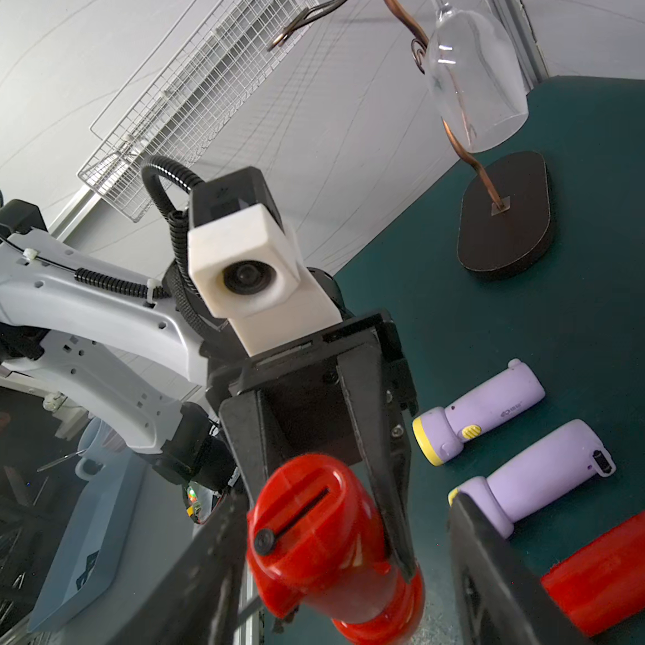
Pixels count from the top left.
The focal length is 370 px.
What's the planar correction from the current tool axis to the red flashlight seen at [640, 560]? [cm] It's 15.5 centimetres to the right and 10.9 centimetres down.
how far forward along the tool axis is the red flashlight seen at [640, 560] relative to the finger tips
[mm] 56 millimetres or so.
